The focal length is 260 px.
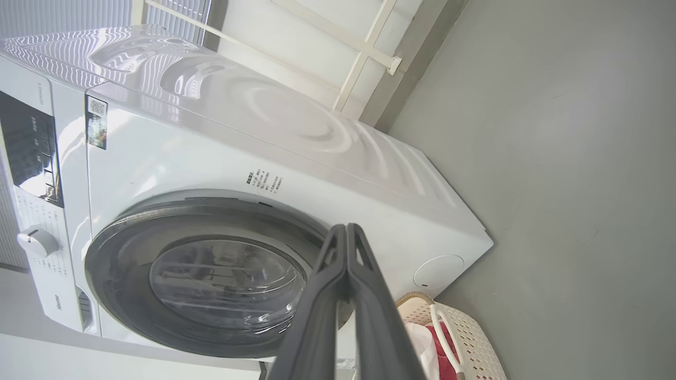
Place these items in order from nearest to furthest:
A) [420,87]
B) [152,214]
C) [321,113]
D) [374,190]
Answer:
[152,214] → [374,190] → [321,113] → [420,87]

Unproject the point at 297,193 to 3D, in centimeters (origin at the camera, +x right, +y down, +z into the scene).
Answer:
(-6.1, -2.6, 39.5)

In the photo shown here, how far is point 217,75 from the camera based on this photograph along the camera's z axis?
0.570 meters

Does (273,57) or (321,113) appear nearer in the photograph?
(321,113)

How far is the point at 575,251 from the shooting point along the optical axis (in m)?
0.406

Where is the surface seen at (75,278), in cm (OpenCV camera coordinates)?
(-47.3, 12.3, 44.9)

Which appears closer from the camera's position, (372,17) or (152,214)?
(152,214)

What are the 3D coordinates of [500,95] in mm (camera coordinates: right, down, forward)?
(415, -295, 647)

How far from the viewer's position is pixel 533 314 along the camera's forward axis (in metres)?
0.437

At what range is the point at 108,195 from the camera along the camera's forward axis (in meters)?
0.366

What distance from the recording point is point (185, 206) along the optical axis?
0.366 meters

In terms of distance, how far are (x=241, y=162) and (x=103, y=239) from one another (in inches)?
8.82

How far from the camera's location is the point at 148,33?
1.951 feet

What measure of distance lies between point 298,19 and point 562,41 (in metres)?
0.957

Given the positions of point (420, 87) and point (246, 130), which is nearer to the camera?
point (246, 130)

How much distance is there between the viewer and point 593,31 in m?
0.466

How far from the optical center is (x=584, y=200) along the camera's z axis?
414mm

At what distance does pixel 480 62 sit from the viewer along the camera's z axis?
75.1cm

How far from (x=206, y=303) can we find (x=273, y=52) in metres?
1.071

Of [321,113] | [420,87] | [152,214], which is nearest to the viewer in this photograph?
[152,214]

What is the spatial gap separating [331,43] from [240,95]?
802 millimetres

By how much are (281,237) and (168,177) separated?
0.592ft

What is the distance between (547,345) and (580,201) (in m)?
0.243
